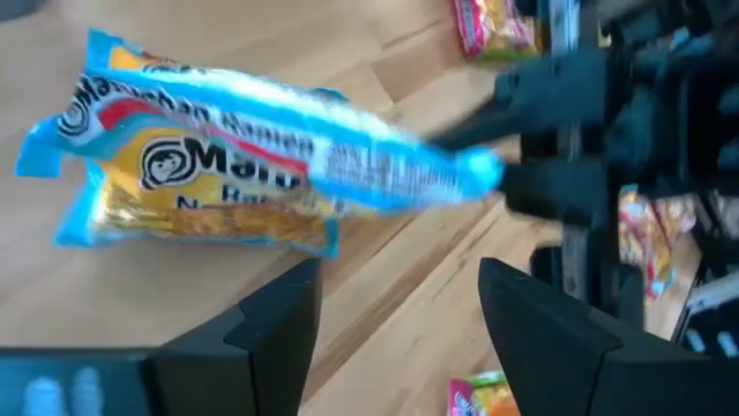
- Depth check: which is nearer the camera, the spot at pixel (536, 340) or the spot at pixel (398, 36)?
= spot at pixel (536, 340)
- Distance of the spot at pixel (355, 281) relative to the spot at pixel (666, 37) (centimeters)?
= 51.8
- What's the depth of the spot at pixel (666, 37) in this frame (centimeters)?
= 47.5
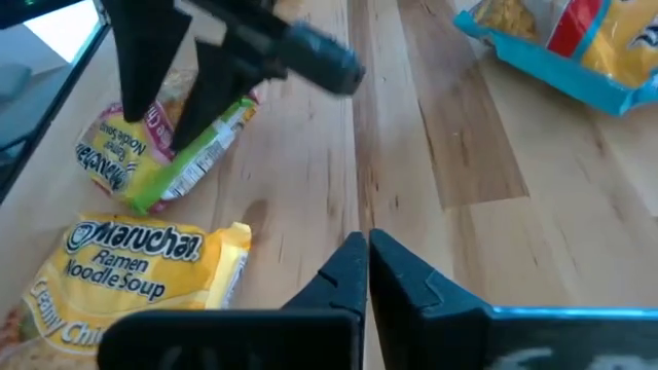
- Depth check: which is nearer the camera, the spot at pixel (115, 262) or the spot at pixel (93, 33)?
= spot at pixel (115, 262)
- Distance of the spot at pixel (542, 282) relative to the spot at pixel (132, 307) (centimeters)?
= 19.0
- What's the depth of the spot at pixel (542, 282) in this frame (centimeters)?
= 14.5
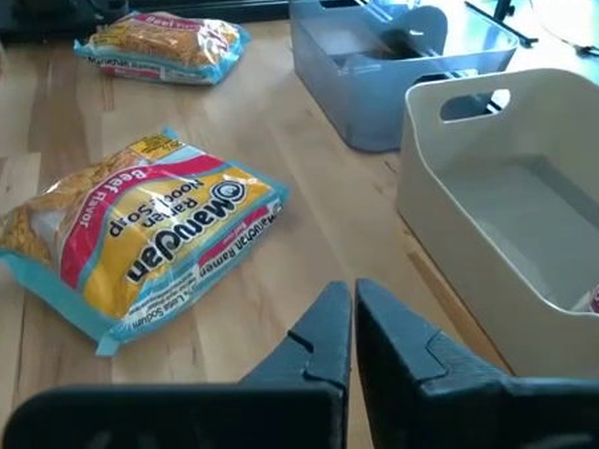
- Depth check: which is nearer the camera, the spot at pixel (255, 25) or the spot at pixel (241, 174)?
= spot at pixel (241, 174)
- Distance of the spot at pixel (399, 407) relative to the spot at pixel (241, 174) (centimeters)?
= 22.8
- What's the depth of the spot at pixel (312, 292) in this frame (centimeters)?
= 25.3
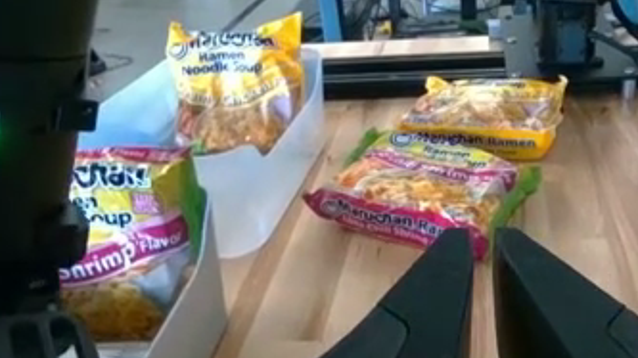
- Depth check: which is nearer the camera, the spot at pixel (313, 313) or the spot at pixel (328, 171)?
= spot at pixel (313, 313)
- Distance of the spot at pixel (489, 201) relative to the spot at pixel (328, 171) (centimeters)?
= 16.0
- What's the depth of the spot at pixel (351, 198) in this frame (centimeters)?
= 41.7
